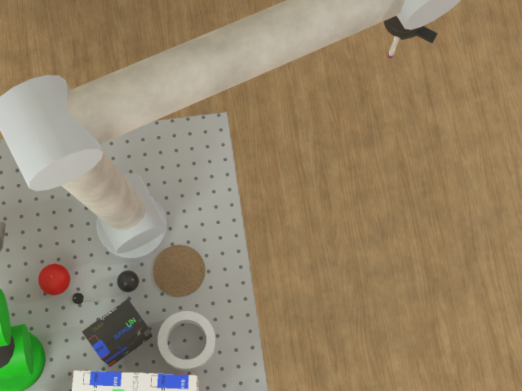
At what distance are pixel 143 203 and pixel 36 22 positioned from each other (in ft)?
4.23

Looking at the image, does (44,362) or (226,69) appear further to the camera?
(44,362)

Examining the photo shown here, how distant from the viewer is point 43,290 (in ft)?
6.17

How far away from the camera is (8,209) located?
1955 millimetres

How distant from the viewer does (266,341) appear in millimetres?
2670

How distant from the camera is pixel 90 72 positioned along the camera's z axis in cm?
284.4

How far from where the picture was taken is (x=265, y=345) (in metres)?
2.67

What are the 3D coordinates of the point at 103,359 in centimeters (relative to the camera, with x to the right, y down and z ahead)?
(-28.2, 29.5, 175.3)

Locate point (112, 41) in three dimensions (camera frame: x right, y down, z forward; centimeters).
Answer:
(-43.5, -45.4, 287.2)

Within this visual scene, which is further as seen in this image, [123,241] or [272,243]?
[272,243]

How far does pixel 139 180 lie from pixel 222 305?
0.30 m

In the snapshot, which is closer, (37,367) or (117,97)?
(117,97)

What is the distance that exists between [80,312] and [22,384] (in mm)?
176

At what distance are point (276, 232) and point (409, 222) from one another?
382 mm

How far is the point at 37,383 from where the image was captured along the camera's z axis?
1871 millimetres

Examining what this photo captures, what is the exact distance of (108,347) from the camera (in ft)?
5.70

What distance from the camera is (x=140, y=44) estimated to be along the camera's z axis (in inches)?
113.16
